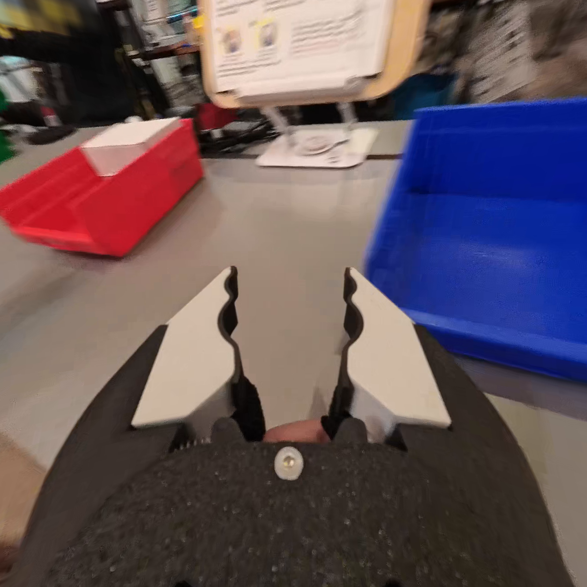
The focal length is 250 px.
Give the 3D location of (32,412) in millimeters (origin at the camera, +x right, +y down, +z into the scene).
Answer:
(-271, 124, 257)

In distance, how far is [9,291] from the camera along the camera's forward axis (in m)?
0.397

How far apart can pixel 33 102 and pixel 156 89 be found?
53.1 centimetres

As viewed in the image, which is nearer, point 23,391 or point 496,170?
point 23,391

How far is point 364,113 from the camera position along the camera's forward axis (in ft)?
6.038

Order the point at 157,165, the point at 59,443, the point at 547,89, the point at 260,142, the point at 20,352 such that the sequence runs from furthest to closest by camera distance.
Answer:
the point at 547,89 → the point at 260,142 → the point at 157,165 → the point at 20,352 → the point at 59,443

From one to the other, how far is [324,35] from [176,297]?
16.57 inches

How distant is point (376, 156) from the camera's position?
47.3cm

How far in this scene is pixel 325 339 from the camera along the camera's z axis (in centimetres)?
25.4

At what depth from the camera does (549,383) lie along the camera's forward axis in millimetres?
197

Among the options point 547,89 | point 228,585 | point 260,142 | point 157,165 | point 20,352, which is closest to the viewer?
point 228,585

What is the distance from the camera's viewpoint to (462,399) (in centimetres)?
6.5

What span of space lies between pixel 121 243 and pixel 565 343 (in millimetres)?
522

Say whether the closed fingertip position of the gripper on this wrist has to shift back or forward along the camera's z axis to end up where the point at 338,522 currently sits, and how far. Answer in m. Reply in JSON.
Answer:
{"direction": "back", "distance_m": 0.110}

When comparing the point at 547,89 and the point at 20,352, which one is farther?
the point at 547,89

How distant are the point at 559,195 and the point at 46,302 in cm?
72.2

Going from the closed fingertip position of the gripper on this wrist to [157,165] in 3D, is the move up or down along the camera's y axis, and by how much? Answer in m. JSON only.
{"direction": "up", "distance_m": 0.204}

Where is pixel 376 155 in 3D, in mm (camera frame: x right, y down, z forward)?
(160, -264, 473)

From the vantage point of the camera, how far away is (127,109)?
1.159 m

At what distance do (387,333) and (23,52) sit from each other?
1516mm

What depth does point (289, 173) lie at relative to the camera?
488 mm

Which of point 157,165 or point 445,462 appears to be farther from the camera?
point 157,165

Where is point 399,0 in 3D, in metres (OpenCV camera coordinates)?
(0.133, -0.367, 0.309)

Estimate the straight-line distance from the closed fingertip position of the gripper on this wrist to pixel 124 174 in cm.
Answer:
37.3

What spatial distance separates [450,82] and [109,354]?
7.682 feet

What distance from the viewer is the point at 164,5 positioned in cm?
246.8

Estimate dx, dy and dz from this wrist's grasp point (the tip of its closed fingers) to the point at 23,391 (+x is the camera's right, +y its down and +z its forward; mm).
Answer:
(-300, 125, 122)
